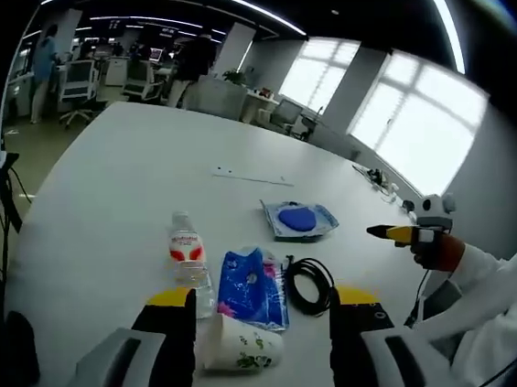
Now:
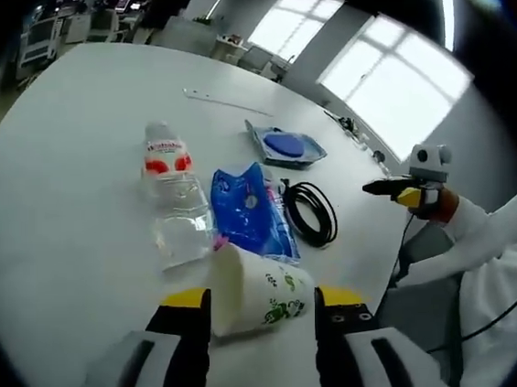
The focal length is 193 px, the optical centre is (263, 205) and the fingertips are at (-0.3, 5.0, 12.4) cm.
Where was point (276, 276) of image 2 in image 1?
[248, 338]
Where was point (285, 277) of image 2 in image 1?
[256, 340]
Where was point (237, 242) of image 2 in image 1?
[236, 309]
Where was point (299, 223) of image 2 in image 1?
[295, 296]
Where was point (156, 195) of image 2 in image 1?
[176, 271]
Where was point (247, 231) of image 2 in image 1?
[245, 301]
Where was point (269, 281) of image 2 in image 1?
[241, 341]
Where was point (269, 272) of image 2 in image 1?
[243, 335]
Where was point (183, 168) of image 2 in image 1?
[195, 258]
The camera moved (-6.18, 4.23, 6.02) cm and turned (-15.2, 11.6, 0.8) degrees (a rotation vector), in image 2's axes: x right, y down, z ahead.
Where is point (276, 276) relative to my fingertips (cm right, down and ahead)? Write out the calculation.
In image 1: (248, 338)
Lens distortion: large, but it has little effect on this depth
Without the rotation = (248, 338) rotated by (15.2, -11.6, -0.8) degrees = (213, 276)
Shift in x = 213 - 276 = -63 px
Pixels from centre = 213 - 263 = -50 px
Depth = (focal length * move right - pixels from centre * move ahead) / shift = (193 * (-6.18) - (-50) * 6.02) / (-63) = (-1192.74 - (-301)) / (-63) = -891.74 / (-63) = 14.2 cm
Right of the camera ~ 1.1 cm
Down from the camera ~ 5.5 cm
Offset = (right, down, depth) - fingertips = (1.1, 5.5, 14.2) - (-0.3, 5.0, 12.4) = (1.4, 0.5, 1.8) cm
Between the fingers? no
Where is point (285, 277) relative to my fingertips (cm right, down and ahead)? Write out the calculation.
In image 1: (256, 340)
Lens distortion: large, but it has little effect on this depth
Without the rotation = (256, 340) rotated by (15.2, -11.6, -0.8) degrees = (221, 277)
Shift in x = 221 - 285 = -64 px
Pixels from centre = 221 - 263 = -42 px
Depth = (focal length * move right - pixels from centre * move ahead) / shift = (193 * (-6.18) - (-42) * 6.02) / (-64) = (-1192.74 - (-252.84)) / (-64) = -939.9 / (-64) = 14.7 cm
Right of the camera ~ 1.8 cm
Down from the camera ~ 5.8 cm
Offset = (right, down, depth) - fingertips = (1.8, 5.8, 14.7) - (-0.3, 5.0, 12.4) = (2.1, 0.8, 2.3) cm
Between the fingers? no
